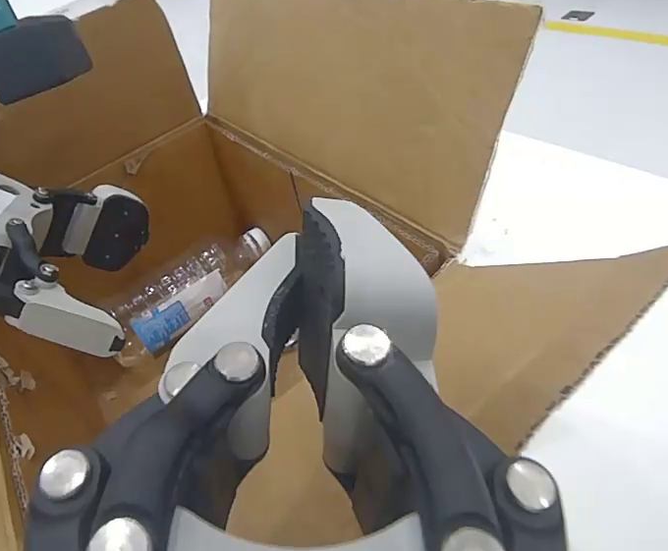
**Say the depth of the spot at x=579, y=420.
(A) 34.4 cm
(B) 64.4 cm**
(A) 34.4 cm

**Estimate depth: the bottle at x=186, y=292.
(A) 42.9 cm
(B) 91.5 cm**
(A) 42.9 cm

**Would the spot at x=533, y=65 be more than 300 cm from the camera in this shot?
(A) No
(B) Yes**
(A) No

